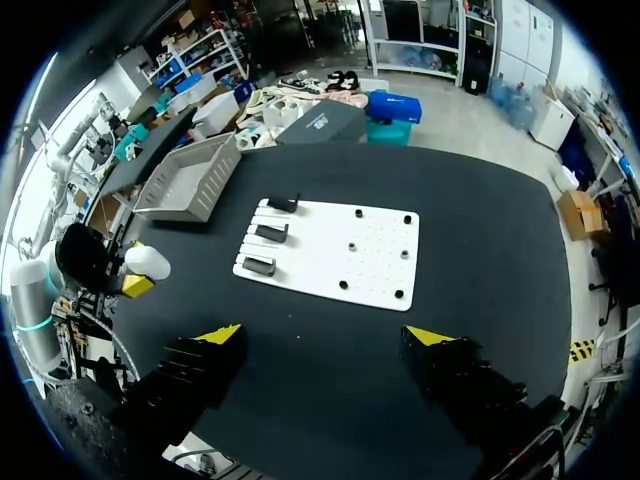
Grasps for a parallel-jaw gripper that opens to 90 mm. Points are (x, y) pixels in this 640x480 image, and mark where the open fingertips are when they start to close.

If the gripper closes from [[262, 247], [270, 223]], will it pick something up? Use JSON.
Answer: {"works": true}

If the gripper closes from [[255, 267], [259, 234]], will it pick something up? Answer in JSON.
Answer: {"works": false, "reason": "finger_hits_object"}

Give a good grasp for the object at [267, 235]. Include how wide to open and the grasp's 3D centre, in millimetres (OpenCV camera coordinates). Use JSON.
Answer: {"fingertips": [[272, 247], [280, 226]], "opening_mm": 42, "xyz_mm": [-82, -24, 354]}

